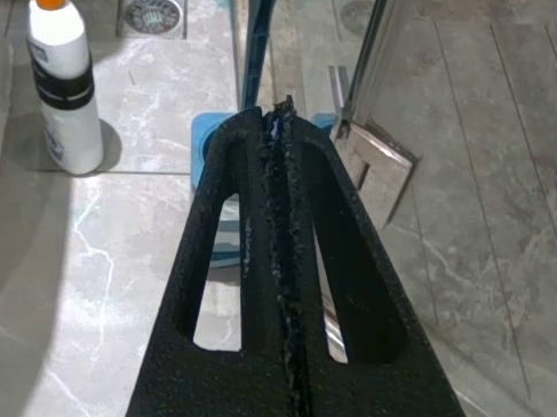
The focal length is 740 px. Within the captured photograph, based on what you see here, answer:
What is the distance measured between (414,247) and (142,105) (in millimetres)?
476

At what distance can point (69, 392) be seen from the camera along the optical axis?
2.393ft

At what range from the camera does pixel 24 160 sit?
0.886 metres

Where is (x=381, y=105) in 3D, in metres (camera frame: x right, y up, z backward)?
(0.070, 0.073, -0.522)

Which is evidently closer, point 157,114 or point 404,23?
point 404,23

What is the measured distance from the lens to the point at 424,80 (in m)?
0.479

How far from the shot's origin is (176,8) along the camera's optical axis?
1.044m

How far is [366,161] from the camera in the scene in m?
0.576

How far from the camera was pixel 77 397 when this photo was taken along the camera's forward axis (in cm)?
72.7

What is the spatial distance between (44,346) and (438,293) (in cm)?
41.1

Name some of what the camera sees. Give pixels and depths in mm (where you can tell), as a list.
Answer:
- brush handle (265, 10)
- cleaner (63, 79): 741 mm

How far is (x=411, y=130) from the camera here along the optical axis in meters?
0.518

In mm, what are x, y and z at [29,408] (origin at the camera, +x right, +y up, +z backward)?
(-250, -199, -715)

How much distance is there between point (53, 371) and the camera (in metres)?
0.740

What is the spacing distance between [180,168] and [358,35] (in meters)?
0.415

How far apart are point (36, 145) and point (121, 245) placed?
7.45 inches
